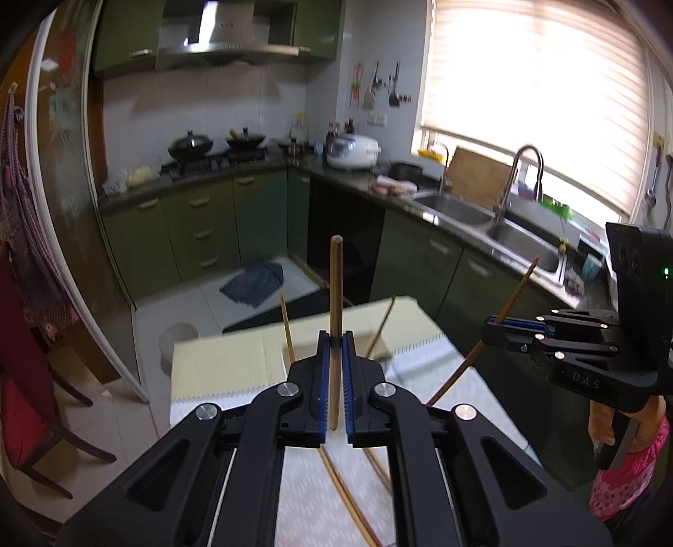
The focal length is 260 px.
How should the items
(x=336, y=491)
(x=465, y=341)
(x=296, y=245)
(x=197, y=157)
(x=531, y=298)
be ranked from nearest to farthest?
(x=336, y=491), (x=531, y=298), (x=465, y=341), (x=197, y=157), (x=296, y=245)

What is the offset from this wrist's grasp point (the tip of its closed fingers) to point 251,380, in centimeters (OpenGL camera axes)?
(-15.5, -16.1, -31.1)

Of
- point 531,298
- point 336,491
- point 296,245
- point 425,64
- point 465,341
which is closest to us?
point 336,491

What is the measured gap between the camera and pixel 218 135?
5.471 ft

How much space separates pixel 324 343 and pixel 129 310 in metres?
1.834

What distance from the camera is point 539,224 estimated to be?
993 millimetres

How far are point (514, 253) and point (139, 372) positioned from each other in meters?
1.880

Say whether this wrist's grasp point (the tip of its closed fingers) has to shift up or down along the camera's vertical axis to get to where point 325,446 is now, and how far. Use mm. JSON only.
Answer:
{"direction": "down", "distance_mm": 239}

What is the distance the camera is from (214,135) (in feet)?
5.387

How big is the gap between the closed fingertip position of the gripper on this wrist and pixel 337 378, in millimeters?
18

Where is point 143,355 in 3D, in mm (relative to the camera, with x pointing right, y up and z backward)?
(-1117, -466, -1165)

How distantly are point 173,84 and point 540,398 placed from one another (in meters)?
2.753

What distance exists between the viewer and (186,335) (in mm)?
1153

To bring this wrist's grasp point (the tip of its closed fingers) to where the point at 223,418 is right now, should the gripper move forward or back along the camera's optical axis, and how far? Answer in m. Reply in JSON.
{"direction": "back", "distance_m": 0.066}

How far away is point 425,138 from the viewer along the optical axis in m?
1.404

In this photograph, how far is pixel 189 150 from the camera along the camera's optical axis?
128.9cm

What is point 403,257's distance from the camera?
1127 millimetres

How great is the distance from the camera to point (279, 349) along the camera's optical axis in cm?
51.0

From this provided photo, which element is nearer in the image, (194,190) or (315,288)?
(194,190)

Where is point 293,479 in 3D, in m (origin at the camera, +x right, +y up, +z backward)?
(-0.062, -0.307, -0.301)

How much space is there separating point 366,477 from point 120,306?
1557 mm

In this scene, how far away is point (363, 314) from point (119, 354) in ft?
3.674

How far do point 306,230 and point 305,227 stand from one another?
0.074ft

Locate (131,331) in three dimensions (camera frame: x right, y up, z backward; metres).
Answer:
(-1.242, -0.340, -1.203)

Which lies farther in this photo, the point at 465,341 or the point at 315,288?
the point at 315,288

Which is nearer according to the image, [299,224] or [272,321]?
[272,321]

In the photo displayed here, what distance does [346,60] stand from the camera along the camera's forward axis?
1.484 m
